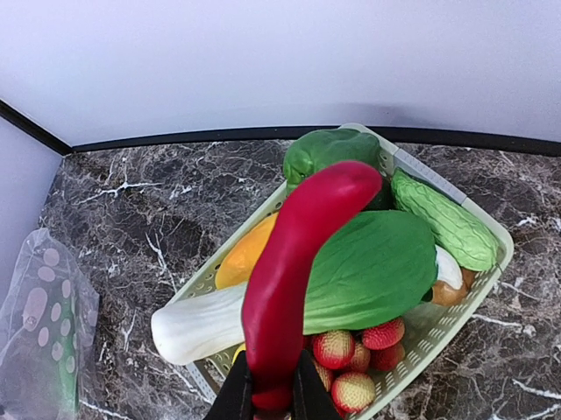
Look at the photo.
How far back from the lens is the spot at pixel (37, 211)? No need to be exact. About 0.66 m from the camera.
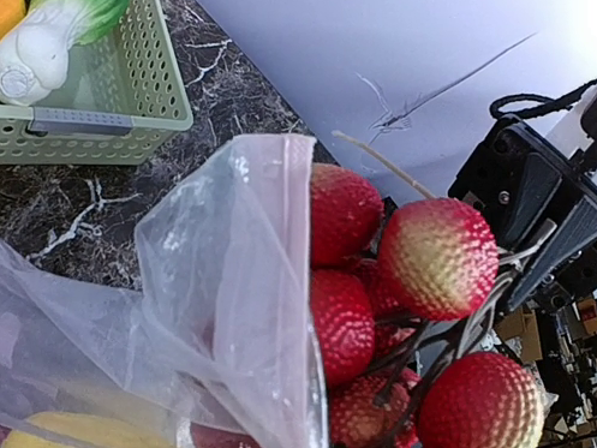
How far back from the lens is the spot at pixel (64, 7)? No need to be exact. About 0.25 m from the camera.
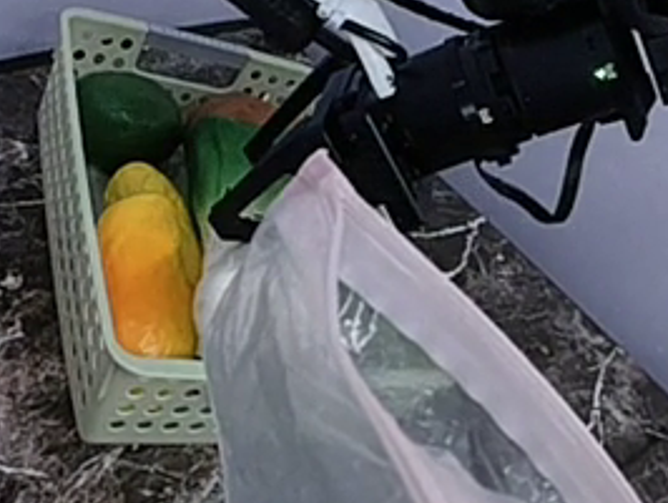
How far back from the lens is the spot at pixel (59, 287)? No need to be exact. About 0.46 m from the camera.
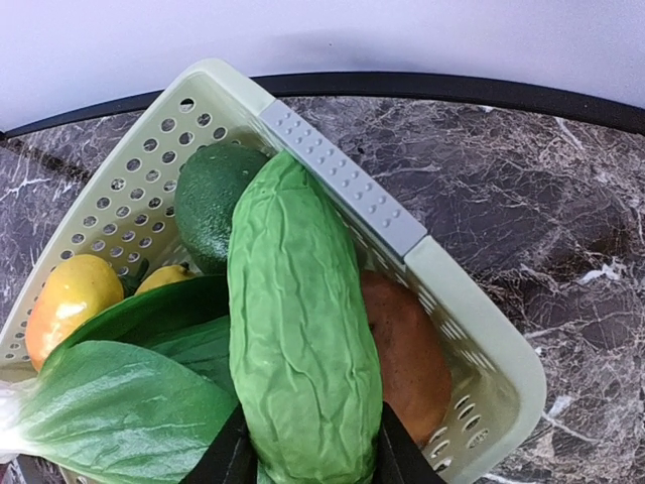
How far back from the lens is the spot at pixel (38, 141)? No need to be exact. About 0.39 m from the camera.
